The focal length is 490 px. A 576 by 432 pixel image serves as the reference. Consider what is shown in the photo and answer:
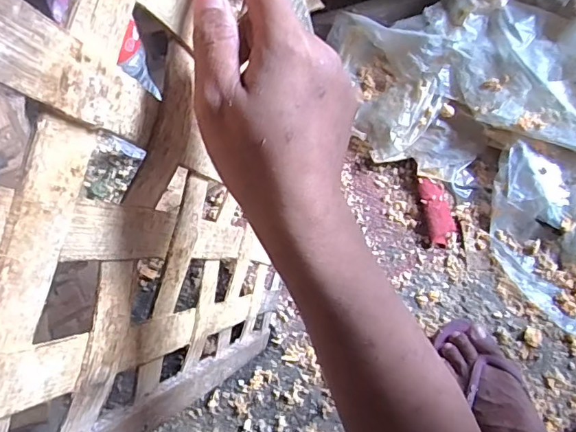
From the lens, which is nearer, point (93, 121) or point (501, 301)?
point (93, 121)

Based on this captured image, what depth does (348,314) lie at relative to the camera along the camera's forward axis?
0.24 m

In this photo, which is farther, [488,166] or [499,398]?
[488,166]

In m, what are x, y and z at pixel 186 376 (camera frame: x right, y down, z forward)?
(-0.081, 0.130, 0.395)

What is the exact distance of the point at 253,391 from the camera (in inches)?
24.08

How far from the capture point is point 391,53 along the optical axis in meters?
0.79

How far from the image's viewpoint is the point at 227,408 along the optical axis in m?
0.60

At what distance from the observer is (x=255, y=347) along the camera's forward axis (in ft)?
1.90

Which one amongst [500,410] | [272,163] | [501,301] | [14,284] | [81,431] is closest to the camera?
[14,284]

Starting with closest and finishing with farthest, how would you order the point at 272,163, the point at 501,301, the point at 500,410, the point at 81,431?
the point at 272,163
the point at 81,431
the point at 500,410
the point at 501,301

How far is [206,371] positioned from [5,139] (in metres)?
0.33

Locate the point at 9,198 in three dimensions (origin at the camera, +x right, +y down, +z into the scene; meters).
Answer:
(-0.101, -0.006, 0.184)

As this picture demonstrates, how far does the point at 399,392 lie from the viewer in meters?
0.26

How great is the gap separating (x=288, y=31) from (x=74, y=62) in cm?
8.9

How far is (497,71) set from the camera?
0.77 m

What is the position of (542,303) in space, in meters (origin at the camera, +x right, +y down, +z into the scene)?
(0.366, 0.125, 0.668)

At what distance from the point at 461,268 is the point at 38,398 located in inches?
23.83

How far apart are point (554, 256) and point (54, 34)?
72.6 centimetres

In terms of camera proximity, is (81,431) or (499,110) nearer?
(81,431)

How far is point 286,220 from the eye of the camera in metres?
0.23

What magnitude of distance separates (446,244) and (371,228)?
0.11 m

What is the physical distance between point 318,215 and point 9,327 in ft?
0.45

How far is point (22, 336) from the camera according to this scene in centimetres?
21.0
